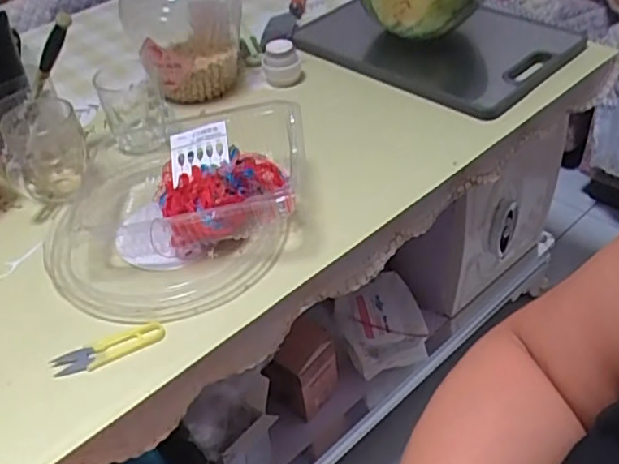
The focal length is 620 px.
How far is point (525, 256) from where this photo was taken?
108.3 centimetres

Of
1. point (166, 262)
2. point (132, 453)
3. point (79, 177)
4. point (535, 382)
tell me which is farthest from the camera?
point (79, 177)

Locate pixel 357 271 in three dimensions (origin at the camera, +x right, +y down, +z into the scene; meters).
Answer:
(0.048, 0.040, 0.628)

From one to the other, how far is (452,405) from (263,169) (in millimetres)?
378

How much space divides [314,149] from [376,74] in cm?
28.0

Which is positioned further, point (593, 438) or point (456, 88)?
point (456, 88)

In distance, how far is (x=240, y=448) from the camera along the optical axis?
71.0 cm

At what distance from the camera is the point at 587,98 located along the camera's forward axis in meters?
0.854

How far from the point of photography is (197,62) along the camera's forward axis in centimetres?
79.7

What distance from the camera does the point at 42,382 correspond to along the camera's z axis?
0.517m

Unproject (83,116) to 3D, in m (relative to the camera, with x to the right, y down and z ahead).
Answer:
(-0.307, -0.157, 0.842)

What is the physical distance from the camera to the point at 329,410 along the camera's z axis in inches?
34.52

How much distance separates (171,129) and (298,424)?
0.446 metres

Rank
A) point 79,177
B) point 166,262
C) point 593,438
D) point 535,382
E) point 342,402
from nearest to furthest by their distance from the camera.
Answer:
point 593,438 → point 535,382 → point 166,262 → point 79,177 → point 342,402

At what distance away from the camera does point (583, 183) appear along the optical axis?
1.430m

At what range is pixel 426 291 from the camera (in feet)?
3.287

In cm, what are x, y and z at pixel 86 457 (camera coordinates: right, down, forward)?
(-17.4, 17.5, 48.3)

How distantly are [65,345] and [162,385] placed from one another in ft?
0.334

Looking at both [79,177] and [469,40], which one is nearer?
[79,177]

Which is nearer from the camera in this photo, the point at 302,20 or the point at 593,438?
the point at 593,438

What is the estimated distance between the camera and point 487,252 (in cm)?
94.1

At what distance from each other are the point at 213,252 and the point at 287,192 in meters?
0.106

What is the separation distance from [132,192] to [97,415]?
292 millimetres
